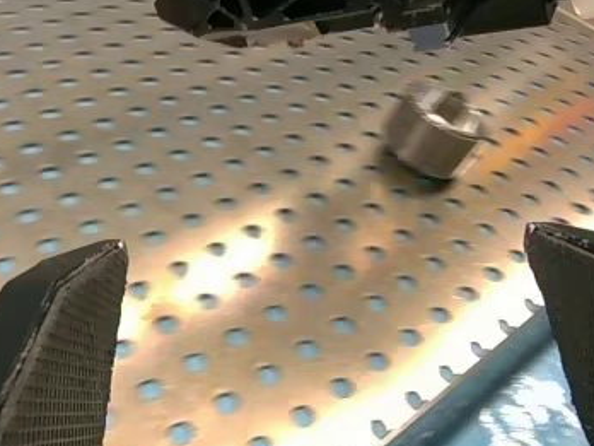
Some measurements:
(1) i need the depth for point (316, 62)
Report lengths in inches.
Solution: 12
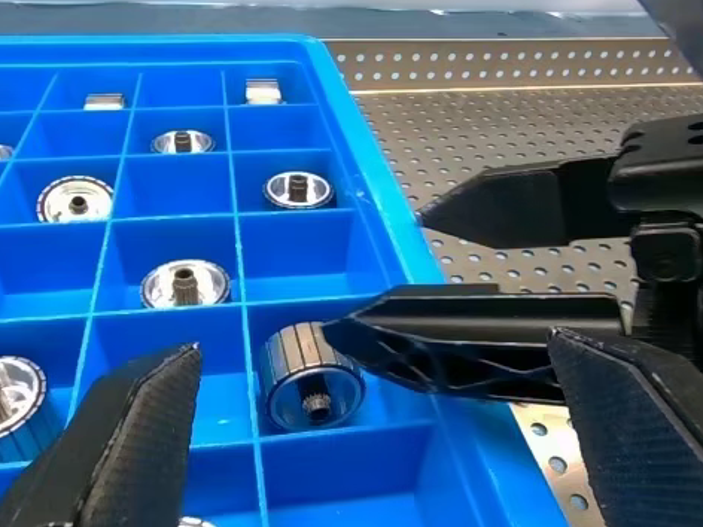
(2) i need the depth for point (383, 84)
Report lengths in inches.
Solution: 20
